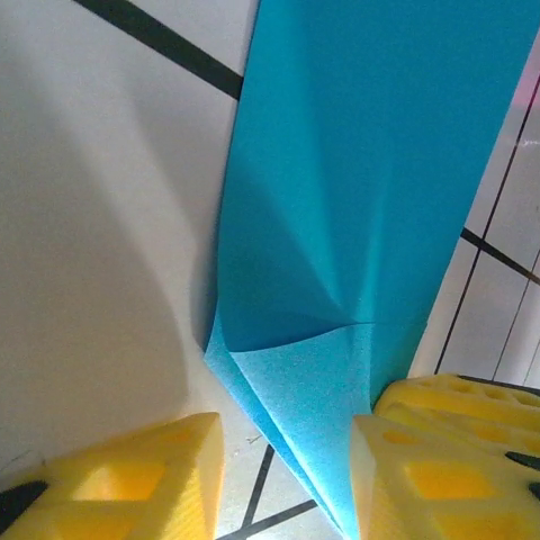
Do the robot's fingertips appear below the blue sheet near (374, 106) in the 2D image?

yes

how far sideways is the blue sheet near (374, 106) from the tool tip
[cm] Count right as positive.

+2

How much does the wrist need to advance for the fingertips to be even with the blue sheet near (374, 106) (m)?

0.04

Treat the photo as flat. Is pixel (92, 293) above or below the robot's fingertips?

above

